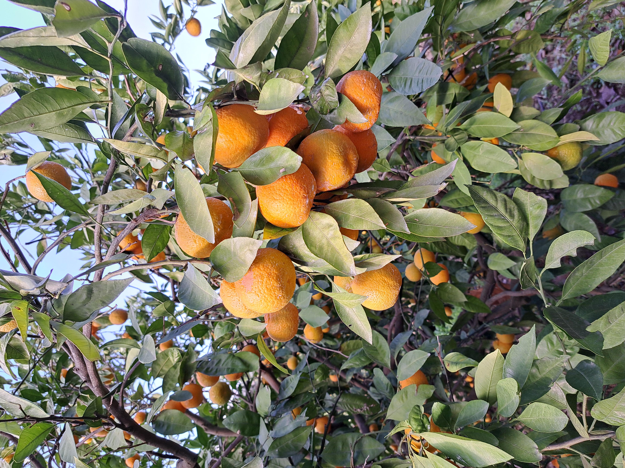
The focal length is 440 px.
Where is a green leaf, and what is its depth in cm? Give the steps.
Position in the image: (193, 203)
Edge pixels: (177, 164), (209, 241)
Size in the image = √((209 - 177)² + (241 - 164)²) = 83 px
Physical size ≈ 8.0 cm
Distance from the camera = focal length · physical size / size in the image = 440 · 8.0 / 83 = 42.4 cm
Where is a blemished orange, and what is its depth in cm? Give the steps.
Position in the image: (267, 282)
Edge pixels: (254, 309), (282, 253)
Size in the image = √((282 - 254)² + (309 - 253)²) = 63 px
Physical size ≈ 6.9 cm
Distance from the camera = focal length · physical size / size in the image = 440 · 6.9 / 63 = 48.2 cm
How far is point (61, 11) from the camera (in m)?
0.36
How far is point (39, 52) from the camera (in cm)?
45.2
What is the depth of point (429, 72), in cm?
64.4
